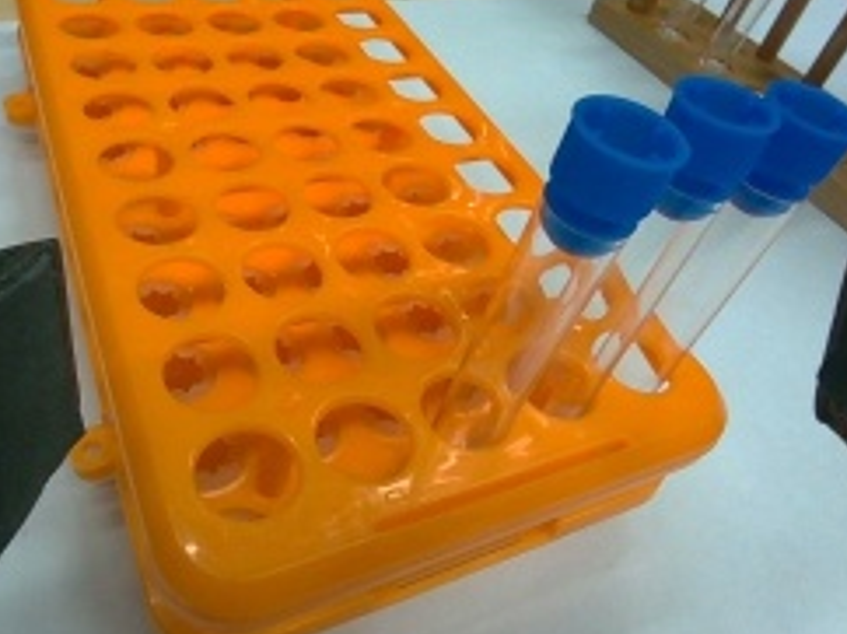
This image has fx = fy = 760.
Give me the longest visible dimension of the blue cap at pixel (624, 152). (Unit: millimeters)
23
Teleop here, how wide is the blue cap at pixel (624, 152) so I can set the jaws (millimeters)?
14
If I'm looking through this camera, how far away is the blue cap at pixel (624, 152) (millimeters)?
105
